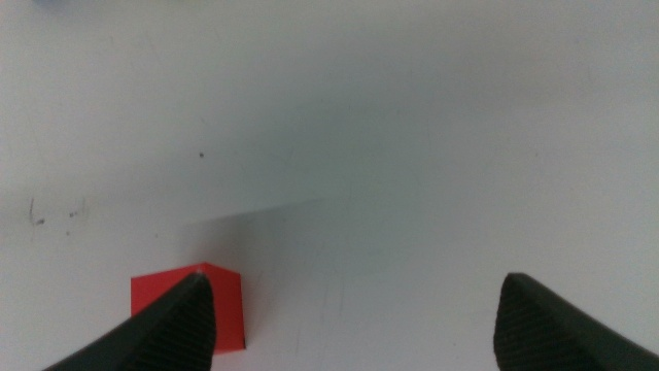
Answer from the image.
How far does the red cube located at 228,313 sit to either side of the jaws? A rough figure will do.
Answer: left 7 cm
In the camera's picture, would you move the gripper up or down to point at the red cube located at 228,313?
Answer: down
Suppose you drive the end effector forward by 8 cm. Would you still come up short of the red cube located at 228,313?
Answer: yes
